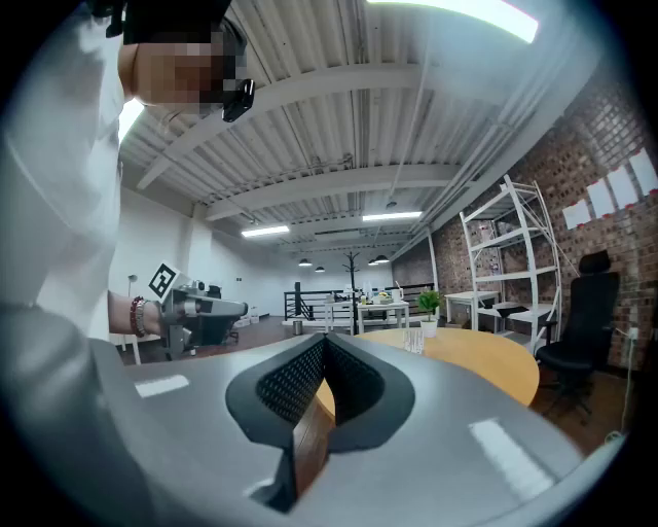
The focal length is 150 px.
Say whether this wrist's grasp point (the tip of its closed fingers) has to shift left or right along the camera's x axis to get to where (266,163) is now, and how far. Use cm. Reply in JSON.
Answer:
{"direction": "left", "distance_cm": 96.0}

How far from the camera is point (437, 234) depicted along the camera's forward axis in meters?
3.634

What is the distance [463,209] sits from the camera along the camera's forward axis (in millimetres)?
2473

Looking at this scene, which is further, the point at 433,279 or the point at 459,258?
the point at 433,279

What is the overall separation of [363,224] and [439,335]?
12.410 feet

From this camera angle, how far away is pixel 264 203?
2812 mm

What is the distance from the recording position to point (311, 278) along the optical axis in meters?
5.417

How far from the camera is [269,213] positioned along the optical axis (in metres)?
3.925

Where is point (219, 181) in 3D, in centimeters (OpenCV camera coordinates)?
(-202.0, -147.1, 243.0)

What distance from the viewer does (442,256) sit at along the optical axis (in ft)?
11.375

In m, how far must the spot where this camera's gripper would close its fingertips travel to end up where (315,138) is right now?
2.448

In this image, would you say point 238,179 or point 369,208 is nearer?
point 238,179

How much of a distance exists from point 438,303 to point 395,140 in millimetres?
2263

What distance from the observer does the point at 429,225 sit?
3.965 metres

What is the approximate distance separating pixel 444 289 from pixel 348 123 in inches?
163.88

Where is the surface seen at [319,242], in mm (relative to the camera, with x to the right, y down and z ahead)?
(-236, -589, 5415)

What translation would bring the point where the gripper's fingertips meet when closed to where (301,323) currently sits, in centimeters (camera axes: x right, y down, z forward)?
(-59.4, 155.4, 356.2)

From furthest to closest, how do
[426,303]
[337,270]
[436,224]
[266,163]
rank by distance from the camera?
[337,270], [436,224], [266,163], [426,303]

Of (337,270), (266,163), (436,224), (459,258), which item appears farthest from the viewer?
(337,270)

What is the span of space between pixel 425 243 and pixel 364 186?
327.8cm

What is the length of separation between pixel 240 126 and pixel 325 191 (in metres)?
1.651

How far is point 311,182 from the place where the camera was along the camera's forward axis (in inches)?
102.26

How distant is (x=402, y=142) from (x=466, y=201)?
5.841ft

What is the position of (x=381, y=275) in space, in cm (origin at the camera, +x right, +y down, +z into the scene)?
(203.5, 58.9, 543.1)

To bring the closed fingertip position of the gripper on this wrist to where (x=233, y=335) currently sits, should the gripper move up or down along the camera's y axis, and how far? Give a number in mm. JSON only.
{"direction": "down", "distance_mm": 1710}

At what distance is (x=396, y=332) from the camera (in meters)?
1.005

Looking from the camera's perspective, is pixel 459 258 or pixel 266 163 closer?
pixel 266 163
